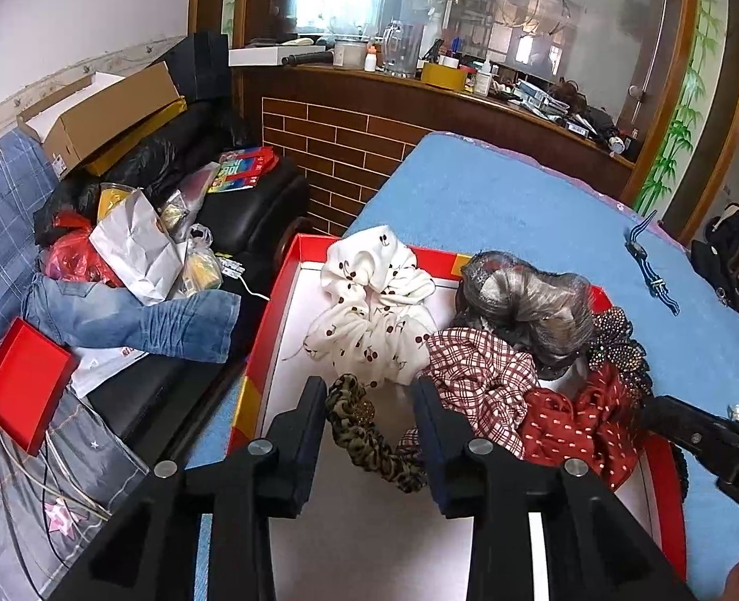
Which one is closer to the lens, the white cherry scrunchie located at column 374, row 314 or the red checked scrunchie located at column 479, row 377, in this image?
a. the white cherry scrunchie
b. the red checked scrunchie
b
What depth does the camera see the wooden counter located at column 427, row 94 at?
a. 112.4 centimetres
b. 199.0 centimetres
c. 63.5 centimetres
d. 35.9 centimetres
c
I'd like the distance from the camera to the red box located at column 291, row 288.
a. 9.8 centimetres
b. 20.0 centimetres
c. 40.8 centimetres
b
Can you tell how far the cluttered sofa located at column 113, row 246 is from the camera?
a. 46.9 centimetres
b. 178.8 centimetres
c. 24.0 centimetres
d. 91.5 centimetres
a
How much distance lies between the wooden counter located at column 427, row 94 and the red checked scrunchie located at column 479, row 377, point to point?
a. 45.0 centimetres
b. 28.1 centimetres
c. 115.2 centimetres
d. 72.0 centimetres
d
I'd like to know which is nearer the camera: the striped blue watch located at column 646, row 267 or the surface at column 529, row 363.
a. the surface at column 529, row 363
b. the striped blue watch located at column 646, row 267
a
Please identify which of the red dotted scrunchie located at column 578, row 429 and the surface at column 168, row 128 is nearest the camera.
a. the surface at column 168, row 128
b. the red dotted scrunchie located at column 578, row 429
b
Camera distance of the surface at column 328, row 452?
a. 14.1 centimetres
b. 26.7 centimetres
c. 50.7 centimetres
a
